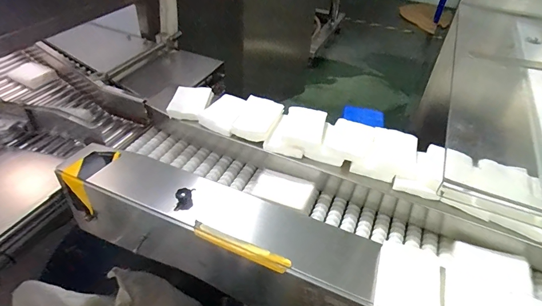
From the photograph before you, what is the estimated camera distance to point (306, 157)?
621 millimetres

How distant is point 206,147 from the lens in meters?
0.731

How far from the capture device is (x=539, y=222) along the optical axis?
0.496m

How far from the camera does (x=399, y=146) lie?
0.627m

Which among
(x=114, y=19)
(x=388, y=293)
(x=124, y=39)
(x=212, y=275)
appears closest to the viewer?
(x=388, y=293)

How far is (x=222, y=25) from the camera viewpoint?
1.527m

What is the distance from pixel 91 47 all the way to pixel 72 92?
200 mm

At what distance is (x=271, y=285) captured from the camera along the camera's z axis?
889 mm

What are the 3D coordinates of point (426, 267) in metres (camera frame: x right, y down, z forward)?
(0.207, 0.152, 0.456)

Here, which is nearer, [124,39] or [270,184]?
[270,184]

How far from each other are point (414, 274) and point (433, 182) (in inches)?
6.74

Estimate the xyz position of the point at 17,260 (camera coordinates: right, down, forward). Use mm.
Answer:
(-664, 281, 901)

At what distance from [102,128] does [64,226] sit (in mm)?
339

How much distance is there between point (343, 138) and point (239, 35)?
1200 mm

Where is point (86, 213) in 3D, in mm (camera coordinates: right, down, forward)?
(-320, 105, 597)

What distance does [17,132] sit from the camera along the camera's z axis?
2.221 ft

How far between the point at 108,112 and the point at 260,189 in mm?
439

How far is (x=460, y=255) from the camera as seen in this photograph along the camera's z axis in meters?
0.541

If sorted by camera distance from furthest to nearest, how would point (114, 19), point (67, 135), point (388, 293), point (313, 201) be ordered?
point (114, 19) > point (67, 135) > point (313, 201) > point (388, 293)

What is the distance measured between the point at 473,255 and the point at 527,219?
3.61 inches

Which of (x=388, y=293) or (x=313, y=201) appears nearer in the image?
(x=388, y=293)

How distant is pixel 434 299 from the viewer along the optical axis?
415 mm

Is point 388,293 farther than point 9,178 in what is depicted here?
No
